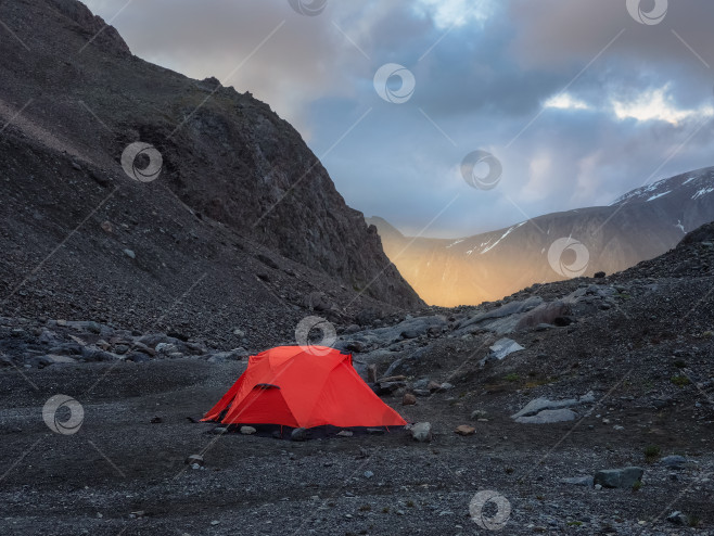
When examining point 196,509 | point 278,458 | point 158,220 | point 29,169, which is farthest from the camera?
point 158,220

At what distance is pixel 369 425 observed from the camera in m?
13.7

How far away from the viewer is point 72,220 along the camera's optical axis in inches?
1329

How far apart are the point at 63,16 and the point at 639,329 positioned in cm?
6298

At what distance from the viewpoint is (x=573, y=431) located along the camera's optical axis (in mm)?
12876

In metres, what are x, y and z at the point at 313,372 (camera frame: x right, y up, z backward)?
(-1.02, -2.45, -14.01)

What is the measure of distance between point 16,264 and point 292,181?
1527 inches

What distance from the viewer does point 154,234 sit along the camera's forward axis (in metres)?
39.2

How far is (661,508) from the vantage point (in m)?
7.79

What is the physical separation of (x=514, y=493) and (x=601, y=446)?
361 cm

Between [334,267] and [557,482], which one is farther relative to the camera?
[334,267]

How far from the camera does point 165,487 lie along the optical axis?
30.7ft

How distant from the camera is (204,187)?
5241 cm

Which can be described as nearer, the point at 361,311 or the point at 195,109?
the point at 361,311

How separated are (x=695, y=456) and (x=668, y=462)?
782mm

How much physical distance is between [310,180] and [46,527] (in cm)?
5991

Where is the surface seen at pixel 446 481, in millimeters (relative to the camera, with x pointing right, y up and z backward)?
(1480, -3518, -9807)

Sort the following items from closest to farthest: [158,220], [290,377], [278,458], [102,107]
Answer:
[278,458]
[290,377]
[158,220]
[102,107]

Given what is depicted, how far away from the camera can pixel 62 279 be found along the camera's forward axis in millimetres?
27591

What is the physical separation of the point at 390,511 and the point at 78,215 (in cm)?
3169

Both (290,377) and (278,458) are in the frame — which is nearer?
(278,458)

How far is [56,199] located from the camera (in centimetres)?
3437

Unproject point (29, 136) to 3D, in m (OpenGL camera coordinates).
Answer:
(-20.12, 8.12, -37.55)
